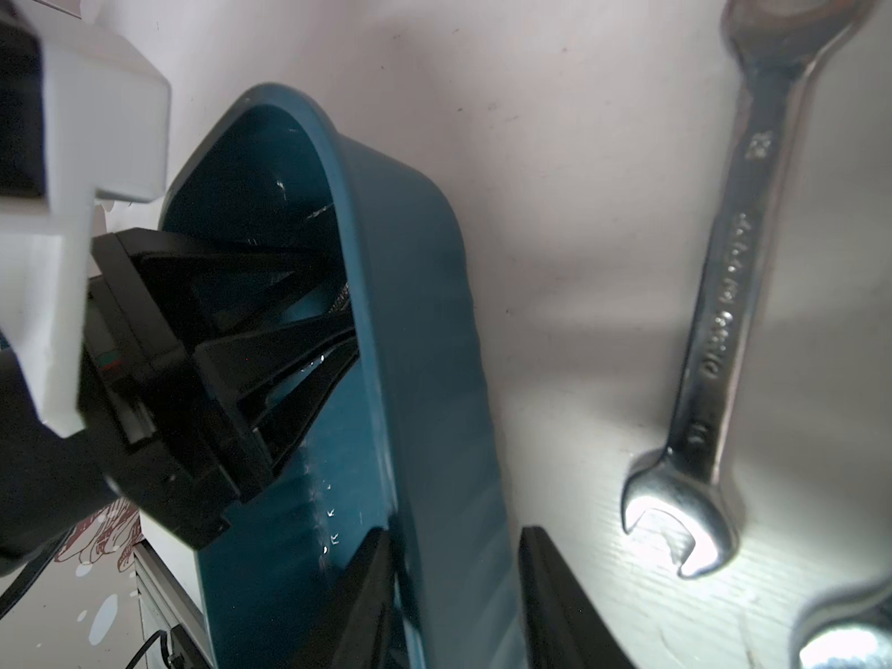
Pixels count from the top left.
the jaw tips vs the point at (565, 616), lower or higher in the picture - higher
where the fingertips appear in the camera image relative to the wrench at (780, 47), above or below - below
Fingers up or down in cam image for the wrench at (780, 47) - up
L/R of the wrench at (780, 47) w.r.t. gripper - right
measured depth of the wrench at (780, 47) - 9 centimeters
